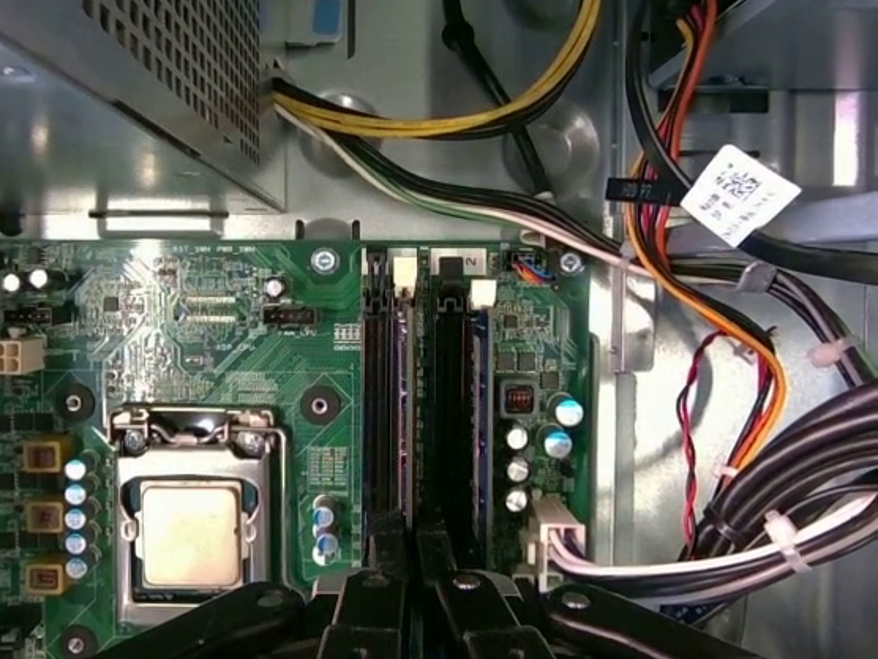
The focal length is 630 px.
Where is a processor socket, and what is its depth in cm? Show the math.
Position in the image: (188, 546)
Edges: (189, 481), (189, 590)
Span in pixels = 590 - 481 = 109 px
Actual span ≈ 3.3 cm
Distance = focal length · actual span / span in pixels = 630 · 3.3 / 109 = 19.1 cm
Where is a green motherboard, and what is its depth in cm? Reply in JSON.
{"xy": [117, 430], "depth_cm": 18.6}
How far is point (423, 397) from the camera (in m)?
0.181
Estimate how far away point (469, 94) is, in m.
0.194
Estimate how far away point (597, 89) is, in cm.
19.1
